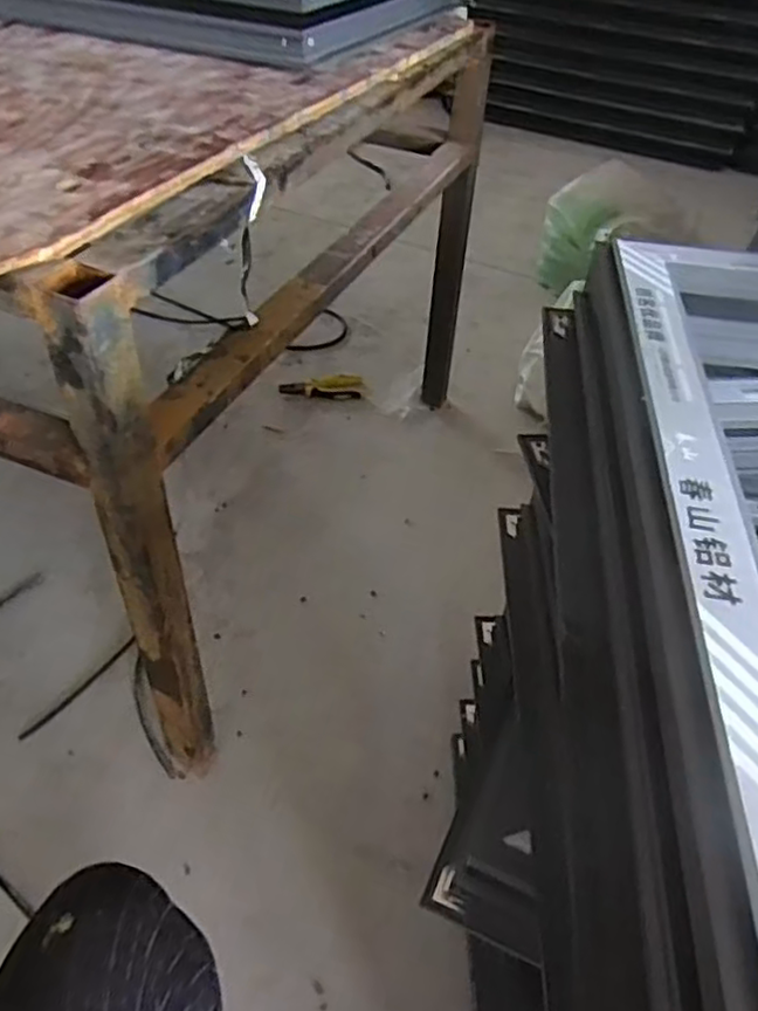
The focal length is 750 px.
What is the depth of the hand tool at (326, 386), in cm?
174.6
